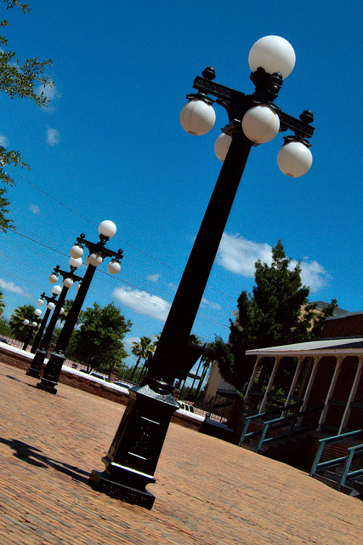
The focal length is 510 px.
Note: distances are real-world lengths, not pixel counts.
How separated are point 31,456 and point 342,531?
155 inches

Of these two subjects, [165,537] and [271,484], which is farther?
[271,484]

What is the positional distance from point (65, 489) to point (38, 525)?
986 millimetres

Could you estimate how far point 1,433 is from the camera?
5.41 m

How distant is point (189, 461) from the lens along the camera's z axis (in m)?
8.59

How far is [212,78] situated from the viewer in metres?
5.07

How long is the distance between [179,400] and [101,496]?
24.6 m

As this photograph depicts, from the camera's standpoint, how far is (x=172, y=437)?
12242 mm

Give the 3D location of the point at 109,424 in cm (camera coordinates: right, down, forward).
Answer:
(-141, 295, 994)

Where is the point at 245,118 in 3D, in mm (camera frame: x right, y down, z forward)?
(570, -1373, 4570)

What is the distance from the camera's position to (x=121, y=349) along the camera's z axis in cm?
4944

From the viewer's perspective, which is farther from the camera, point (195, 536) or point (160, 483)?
point (160, 483)

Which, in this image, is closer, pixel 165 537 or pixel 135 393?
pixel 165 537

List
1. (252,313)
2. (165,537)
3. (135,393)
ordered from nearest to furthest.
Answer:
1. (165,537)
2. (135,393)
3. (252,313)

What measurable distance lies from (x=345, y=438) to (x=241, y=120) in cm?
1008

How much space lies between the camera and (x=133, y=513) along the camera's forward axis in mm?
3840

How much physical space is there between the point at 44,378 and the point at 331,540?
27.7ft

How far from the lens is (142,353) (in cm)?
6612

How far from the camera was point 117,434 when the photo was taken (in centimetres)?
434

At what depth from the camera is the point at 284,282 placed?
31.6 meters

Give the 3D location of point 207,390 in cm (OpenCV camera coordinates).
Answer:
(260, 1160, 5034)

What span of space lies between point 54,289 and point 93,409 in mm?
11167

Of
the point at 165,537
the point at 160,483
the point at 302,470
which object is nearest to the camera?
the point at 165,537
